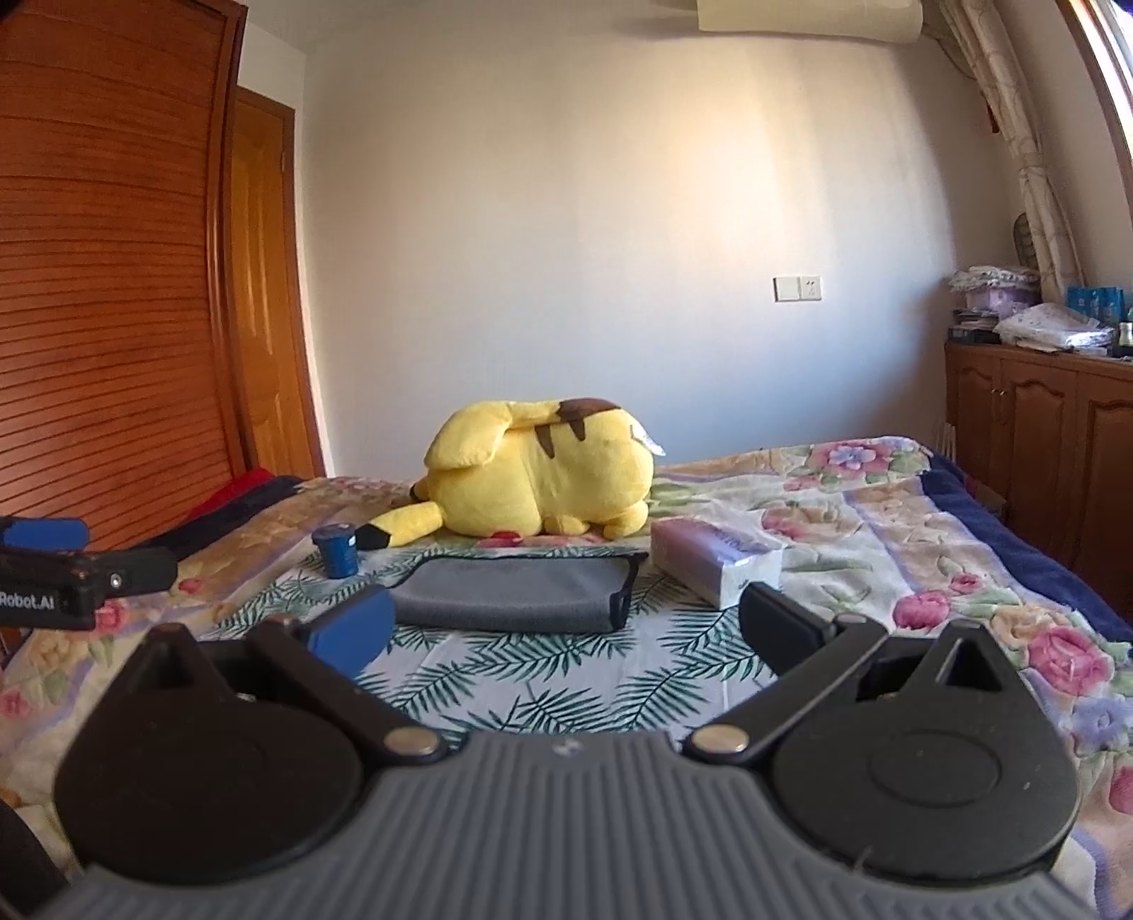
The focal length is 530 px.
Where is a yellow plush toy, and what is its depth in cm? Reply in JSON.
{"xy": [572, 464], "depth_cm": 83.2}
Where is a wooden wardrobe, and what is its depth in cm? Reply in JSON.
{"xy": [120, 429], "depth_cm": 70.3}
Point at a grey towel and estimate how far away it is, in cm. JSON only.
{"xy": [501, 592], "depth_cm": 60.0}
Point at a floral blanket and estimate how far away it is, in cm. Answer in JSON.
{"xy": [871, 548], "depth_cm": 64.2}
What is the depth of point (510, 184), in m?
1.71
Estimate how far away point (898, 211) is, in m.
1.45
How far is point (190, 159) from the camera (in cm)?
80.0
